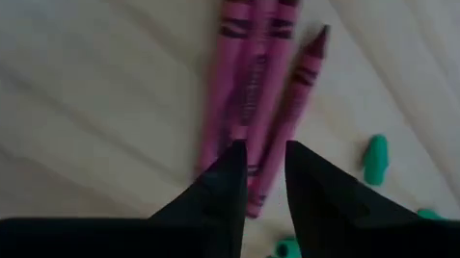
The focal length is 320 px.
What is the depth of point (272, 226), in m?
0.165
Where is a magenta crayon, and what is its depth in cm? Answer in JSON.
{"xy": [312, 56], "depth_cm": 12.4}
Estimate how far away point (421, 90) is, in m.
0.158
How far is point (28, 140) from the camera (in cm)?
10.7
